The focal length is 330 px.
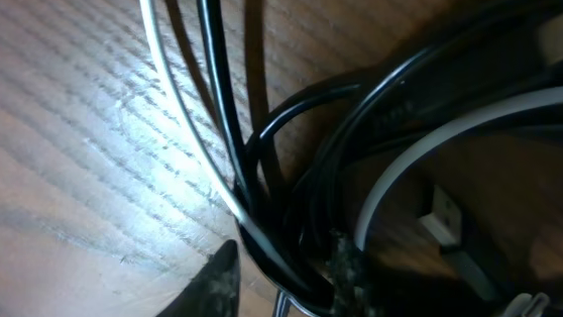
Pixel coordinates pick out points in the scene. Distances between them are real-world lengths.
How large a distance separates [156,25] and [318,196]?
2.37 inches

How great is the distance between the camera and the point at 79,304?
0.122 m

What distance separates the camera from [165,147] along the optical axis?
9.3cm

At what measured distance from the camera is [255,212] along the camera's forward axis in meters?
0.089

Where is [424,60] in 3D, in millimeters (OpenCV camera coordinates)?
(34, -23, 77)

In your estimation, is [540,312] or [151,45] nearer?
[151,45]

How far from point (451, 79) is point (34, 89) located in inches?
4.35

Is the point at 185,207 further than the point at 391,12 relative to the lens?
Yes

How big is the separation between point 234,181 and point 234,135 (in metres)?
0.015

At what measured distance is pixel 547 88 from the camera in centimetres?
8.0

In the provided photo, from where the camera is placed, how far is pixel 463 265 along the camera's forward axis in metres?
0.097

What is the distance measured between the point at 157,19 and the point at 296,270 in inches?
2.96

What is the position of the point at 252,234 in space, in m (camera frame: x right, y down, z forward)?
(-0.008, 0.021, 0.089)

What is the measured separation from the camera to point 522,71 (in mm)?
78

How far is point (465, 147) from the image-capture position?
89mm

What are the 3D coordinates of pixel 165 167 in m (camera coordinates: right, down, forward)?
(-0.034, 0.003, 0.095)

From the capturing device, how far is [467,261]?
96 mm

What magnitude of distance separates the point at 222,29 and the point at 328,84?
2.9 centimetres

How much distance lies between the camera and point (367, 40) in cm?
7.8

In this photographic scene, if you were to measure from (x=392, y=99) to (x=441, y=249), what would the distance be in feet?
0.160
